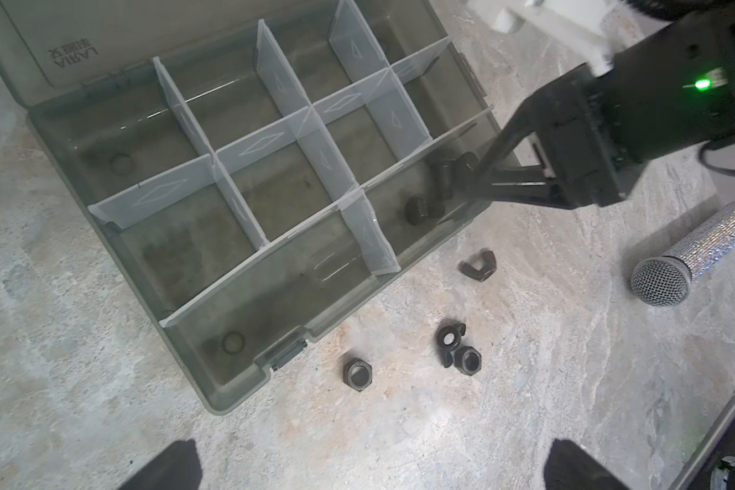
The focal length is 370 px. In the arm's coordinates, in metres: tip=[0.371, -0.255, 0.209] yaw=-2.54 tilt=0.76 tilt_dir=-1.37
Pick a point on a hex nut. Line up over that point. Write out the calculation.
Hex nut: at (355, 371)
Where the gripper would land: (277, 378)
Offset right in the picture ≈ 0.059 m
Offset up in the picture ≈ 0.003 m
Picture right, in the arm's axes = (cos(yaw), sin(yaw)) = (cos(-2.54), sin(-2.54)) = (-0.824, -0.566)
Picture up, in the arm's axes = (-sin(yaw), cos(yaw)) = (0.566, -0.824)
Move = offset right × picture right + offset up × picture up = 0.059 × (-0.824, -0.566) + 0.003 × (0.566, -0.824) = (-0.047, -0.036) m
New position = tip + move = (0.371, -0.255) + (-0.047, -0.036) = (0.324, -0.291) m
Length of the move = √((-0.047)² + (-0.036)²) = 0.059 m
Lined up before the move (within 0.02 m)? 0.059 ≥ 0.02, so no
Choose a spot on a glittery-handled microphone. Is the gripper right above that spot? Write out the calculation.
Glittery-handled microphone: at (661, 279)
Where the gripper would land: (277, 378)
Offset right in the picture ≈ 0.385 m
Offset up in the picture ≈ 0.080 m
Picture right, in the arm's axes = (cos(yaw), sin(yaw)) = (cos(-2.54), sin(-2.54)) = (-0.824, -0.566)
Picture up, in the arm's axes = (-sin(yaw), cos(yaw)) = (0.566, -0.824)
Move = offset right × picture right + offset up × picture up = 0.385 × (-0.824, -0.566) + 0.080 × (0.566, -0.824) = (-0.272, -0.284) m
New position = tip + move = (0.371, -0.255) + (-0.272, -0.284) = (0.099, -0.539) m
Length of the move = √((-0.272)² + (-0.284)²) = 0.393 m
Lined up (within 0.02 m)? 0.393 ≥ 0.02, so no
